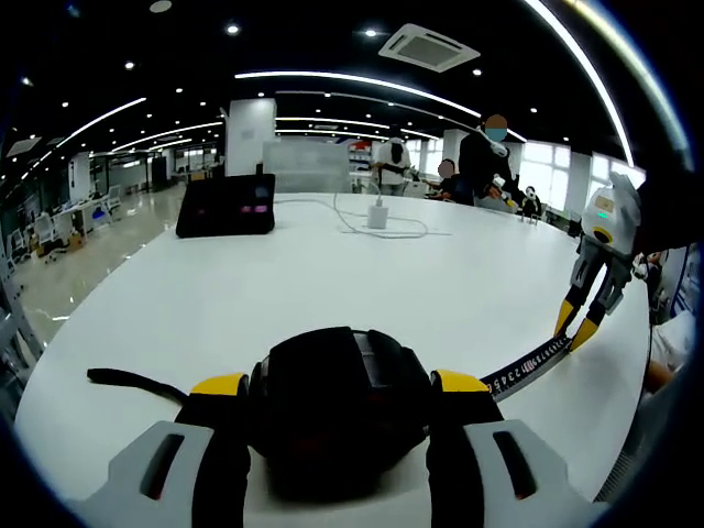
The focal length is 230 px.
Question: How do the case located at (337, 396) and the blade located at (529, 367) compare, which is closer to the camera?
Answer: The case

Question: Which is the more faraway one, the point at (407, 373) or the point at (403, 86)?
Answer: The point at (403, 86)

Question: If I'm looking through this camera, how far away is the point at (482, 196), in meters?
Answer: 1.212 metres

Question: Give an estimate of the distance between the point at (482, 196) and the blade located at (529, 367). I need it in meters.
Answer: 1.362 metres

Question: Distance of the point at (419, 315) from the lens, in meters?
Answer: 0.247 metres

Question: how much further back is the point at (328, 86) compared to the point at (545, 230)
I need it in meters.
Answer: 2.636 metres

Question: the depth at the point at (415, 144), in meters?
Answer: 5.356 metres

